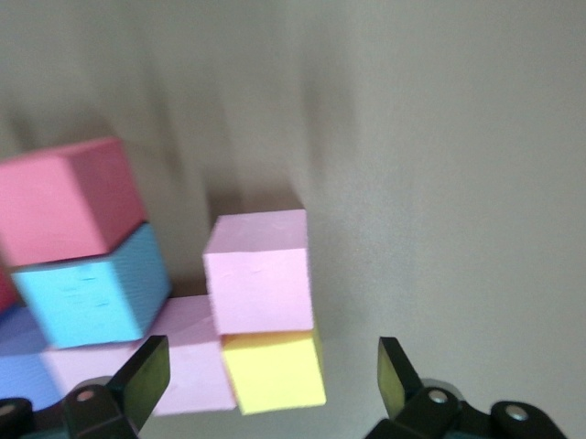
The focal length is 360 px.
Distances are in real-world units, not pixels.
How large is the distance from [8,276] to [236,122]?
22.8 cm

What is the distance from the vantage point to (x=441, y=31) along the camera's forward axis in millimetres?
210

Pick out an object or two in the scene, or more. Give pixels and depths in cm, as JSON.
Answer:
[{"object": "pink block", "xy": [257, 271], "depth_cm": 19.9}]

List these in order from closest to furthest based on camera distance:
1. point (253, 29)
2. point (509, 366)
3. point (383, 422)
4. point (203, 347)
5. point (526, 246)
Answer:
point (383, 422) < point (253, 29) < point (203, 347) < point (526, 246) < point (509, 366)

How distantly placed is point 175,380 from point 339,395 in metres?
0.157

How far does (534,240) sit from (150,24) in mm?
299

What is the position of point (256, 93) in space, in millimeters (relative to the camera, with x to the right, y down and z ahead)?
(-25, -83, 226)

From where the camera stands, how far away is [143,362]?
0.126 meters

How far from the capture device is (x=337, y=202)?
0.830 feet

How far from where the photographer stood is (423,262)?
270 mm

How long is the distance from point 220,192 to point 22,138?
13.8 centimetres

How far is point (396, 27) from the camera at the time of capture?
20.9 cm

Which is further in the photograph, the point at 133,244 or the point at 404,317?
the point at 404,317

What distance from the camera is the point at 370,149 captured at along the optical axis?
0.781ft

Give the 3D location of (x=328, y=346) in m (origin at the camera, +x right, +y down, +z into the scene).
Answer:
(0.028, 0.105, 0.304)

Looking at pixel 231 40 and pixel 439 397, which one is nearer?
pixel 439 397

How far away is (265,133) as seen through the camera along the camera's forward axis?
235 millimetres

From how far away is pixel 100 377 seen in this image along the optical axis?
226 mm
